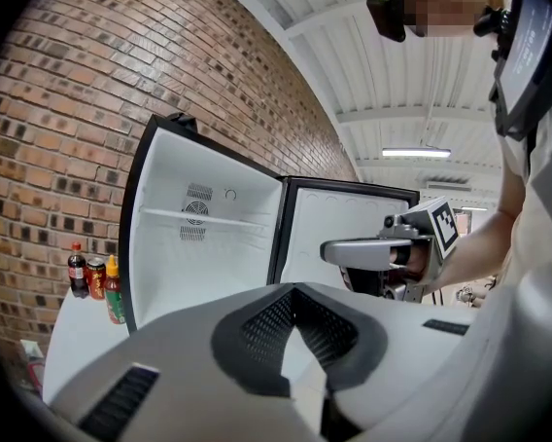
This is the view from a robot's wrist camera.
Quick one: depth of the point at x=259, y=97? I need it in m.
0.747 metres.

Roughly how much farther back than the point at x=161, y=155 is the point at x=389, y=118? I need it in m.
1.145 metres.

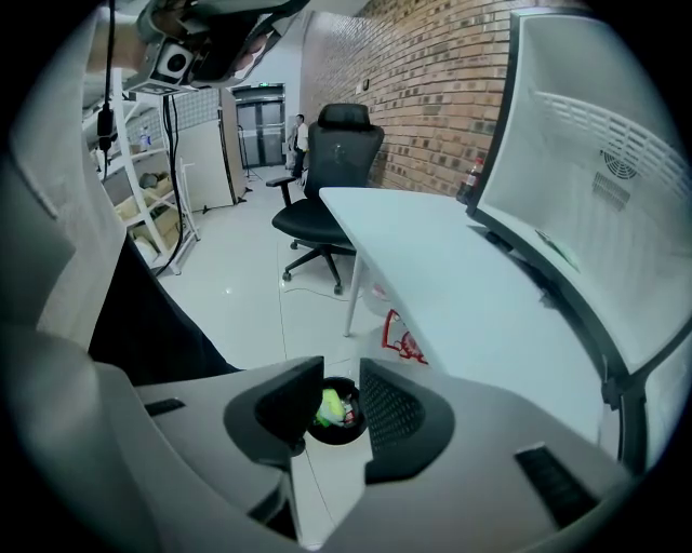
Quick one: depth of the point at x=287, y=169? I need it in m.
4.382 metres.

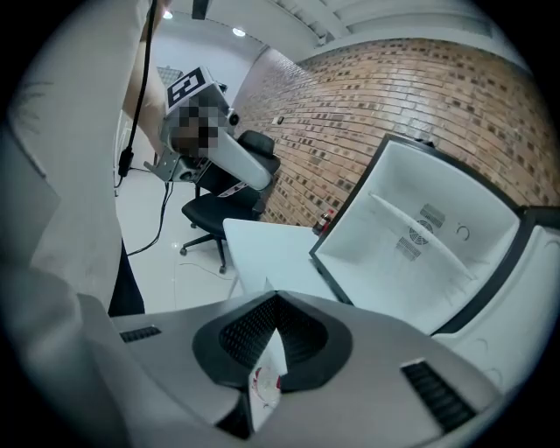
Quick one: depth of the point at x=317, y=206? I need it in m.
0.866 metres.

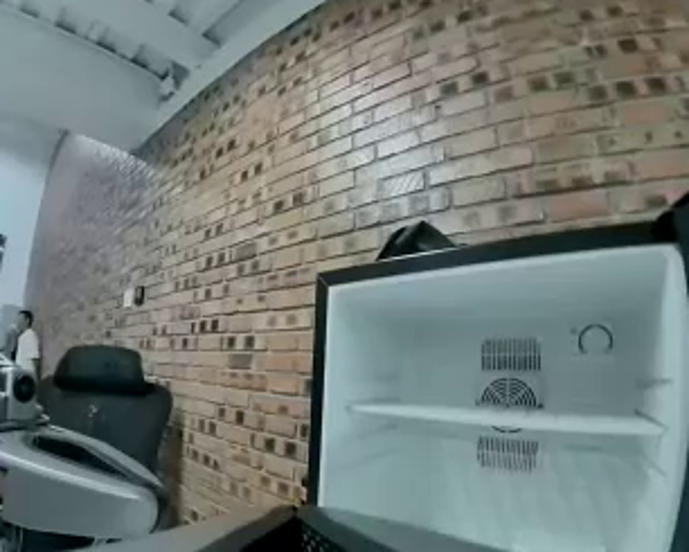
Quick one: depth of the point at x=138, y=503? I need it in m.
0.113 metres.

